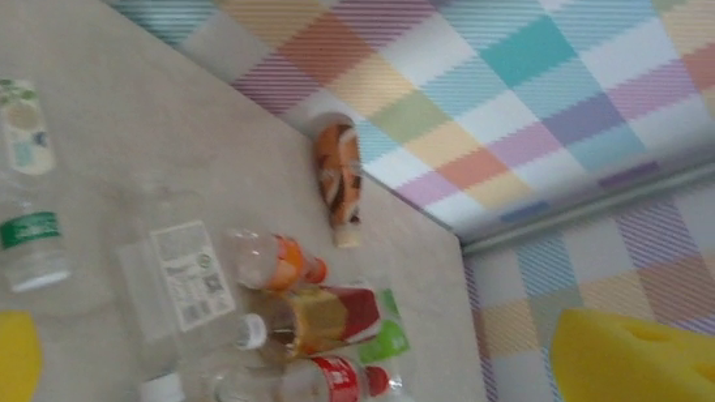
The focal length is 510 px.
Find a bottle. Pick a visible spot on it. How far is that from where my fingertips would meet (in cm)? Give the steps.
Where the fingertips would meet: at (294, 338), depth ≈ 9.3 cm
Bottle: at (15, 155), depth ≈ 35.6 cm
Forward = object depth − fingertip depth = 35.6 − 9.3 = 26.3 cm
Right of the fingertips ≈ -19.3 cm
Down from the fingertips ≈ -2.7 cm
Straight-line distance = √(forward² + right² + down²) = √(26.3² + (-19.3)² + (-2.7)²) = 32.7 cm
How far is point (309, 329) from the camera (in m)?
0.486
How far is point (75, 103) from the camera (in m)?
0.480
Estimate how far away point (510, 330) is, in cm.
88.9
